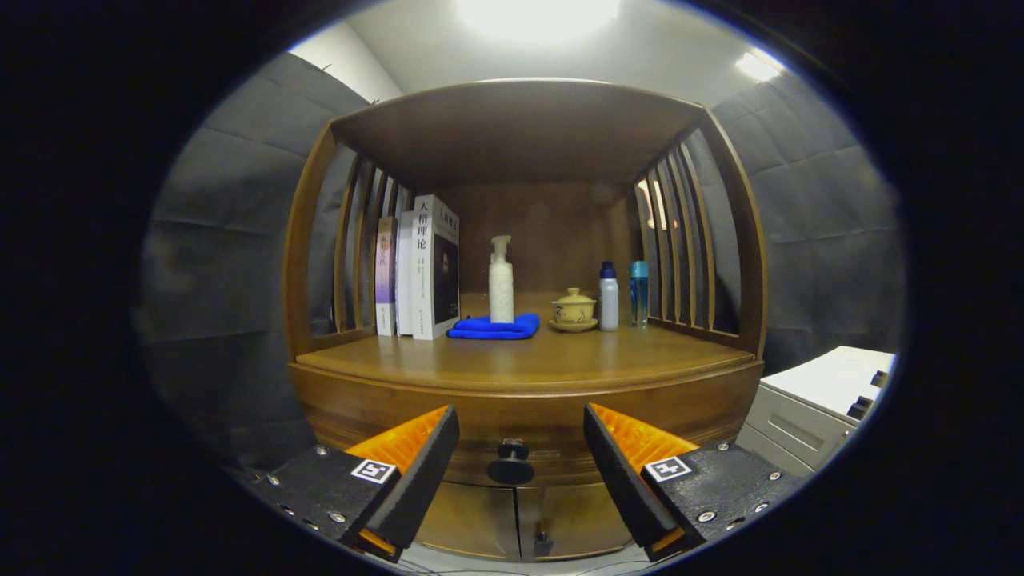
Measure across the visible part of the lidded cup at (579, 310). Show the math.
Actual span ≈ 7.2 cm
Edge pixels: (554, 310), (594, 310)
Span in pixels = 594 − 554 = 40 px
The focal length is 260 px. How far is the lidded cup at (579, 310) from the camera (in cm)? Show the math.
Depth = focal length × actual span ÷ span in pixels = 260 × 7.2 ÷ 40 = 46.8 cm
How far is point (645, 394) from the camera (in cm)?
19.5
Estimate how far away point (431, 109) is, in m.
0.25
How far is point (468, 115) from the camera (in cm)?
27.5
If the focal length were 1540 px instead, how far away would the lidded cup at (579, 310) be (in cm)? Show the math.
Depth = focal length × actual span ÷ span in pixels = 1540 × 7.2 ÷ 40 = 277.2 cm
